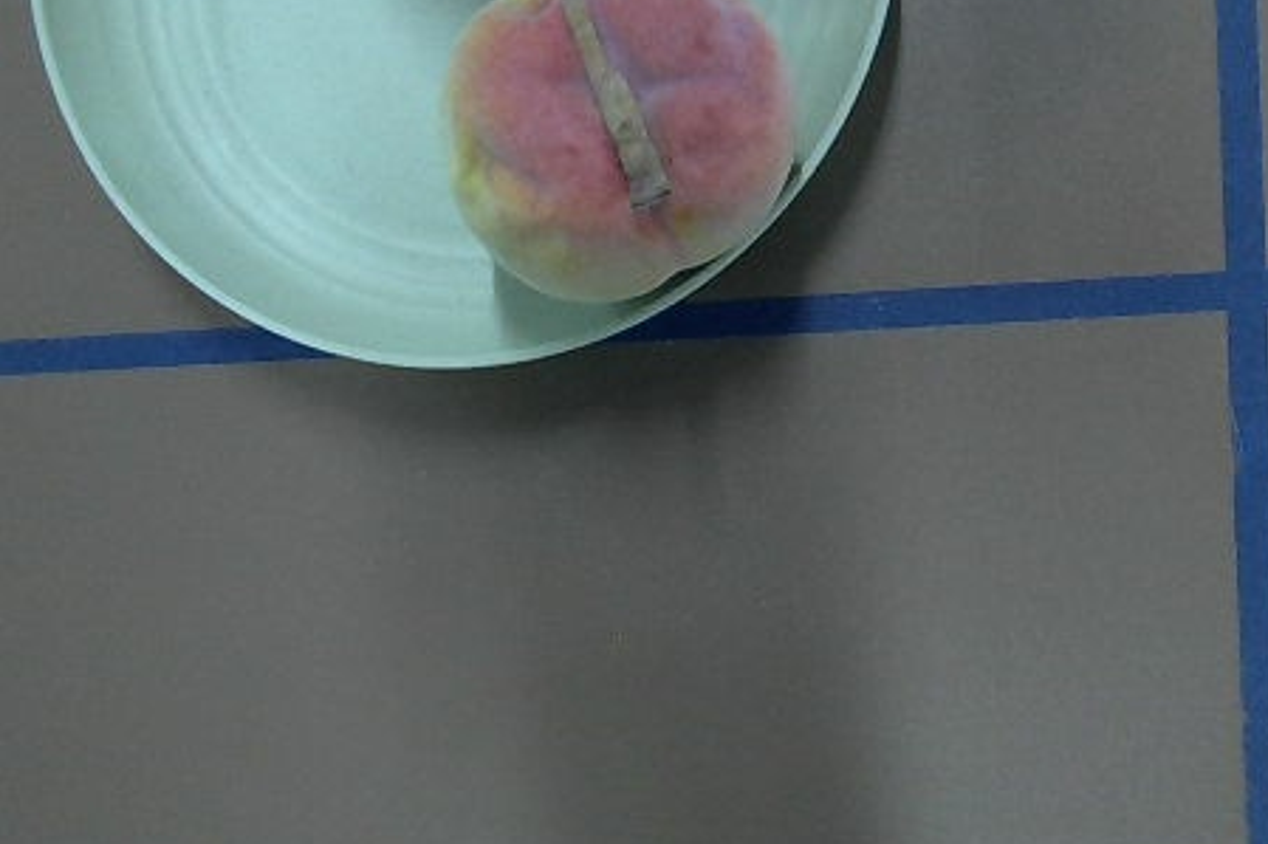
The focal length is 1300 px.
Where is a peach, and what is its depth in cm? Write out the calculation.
Position in the image: (617, 91)
Endpoints: (456, 144), (791, 111)
Span in the image = sqrt((791 - 456)**2 + (144 - 111)**2) = 337 px
True span ~ 7.4 cm
Distance = focal length * true span / span in the image = 1300 * 7.4 / 337 = 28.5 cm
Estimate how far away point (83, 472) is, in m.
0.378
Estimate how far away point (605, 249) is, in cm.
28.6
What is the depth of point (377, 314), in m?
0.343
